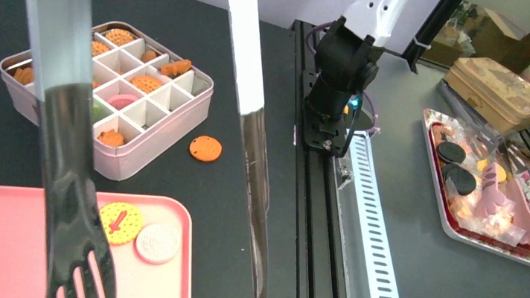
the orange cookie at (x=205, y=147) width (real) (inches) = 1.6
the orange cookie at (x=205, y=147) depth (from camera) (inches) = 17.0
